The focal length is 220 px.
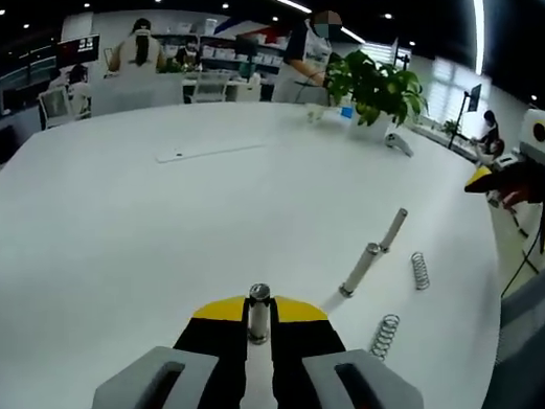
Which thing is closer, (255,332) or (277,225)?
(255,332)

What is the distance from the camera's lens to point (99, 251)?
0.172 metres

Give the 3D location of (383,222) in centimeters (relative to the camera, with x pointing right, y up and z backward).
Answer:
(16.5, -2.8, -30.0)

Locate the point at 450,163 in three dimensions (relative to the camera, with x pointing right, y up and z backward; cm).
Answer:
(89.9, 19.2, -83.5)

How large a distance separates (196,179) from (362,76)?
645 millimetres

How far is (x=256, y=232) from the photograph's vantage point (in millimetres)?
245

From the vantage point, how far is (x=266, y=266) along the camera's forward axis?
0.206 metres

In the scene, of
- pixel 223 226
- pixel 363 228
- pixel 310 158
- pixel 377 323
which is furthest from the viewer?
pixel 310 158

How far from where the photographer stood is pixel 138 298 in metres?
0.146

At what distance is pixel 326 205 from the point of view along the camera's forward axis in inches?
12.47

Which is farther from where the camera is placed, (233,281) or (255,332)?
(233,281)

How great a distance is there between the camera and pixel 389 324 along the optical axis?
0.505 ft

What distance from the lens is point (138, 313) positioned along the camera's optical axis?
0.135 m

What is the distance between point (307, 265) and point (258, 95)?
3.593 m

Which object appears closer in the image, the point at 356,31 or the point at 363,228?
the point at 363,228

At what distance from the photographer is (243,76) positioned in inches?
149.05

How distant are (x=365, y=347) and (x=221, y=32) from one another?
19.931 ft

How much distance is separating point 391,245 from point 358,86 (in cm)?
60.5

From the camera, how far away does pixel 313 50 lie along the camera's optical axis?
1.139 metres

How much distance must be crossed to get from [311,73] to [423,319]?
140.9cm

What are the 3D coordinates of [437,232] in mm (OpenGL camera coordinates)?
(279, -50, -296)

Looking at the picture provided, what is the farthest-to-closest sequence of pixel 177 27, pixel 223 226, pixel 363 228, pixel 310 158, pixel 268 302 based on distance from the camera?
pixel 177 27, pixel 310 158, pixel 363 228, pixel 223 226, pixel 268 302

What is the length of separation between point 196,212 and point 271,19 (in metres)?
6.318
